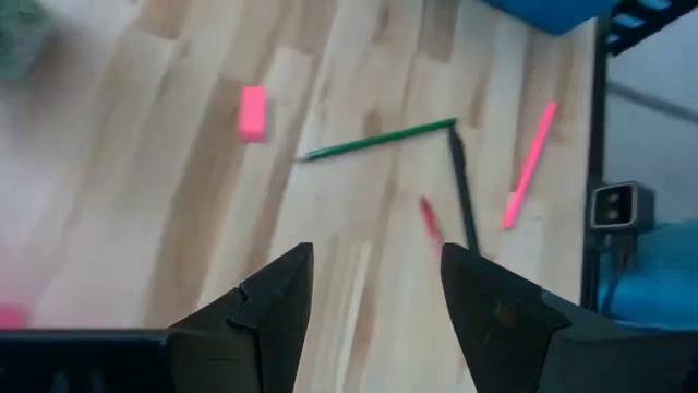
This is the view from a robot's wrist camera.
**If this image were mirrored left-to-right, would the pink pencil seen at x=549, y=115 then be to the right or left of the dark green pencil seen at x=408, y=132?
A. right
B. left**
B

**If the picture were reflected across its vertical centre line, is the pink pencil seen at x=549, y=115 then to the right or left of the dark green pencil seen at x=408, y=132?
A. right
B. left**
B

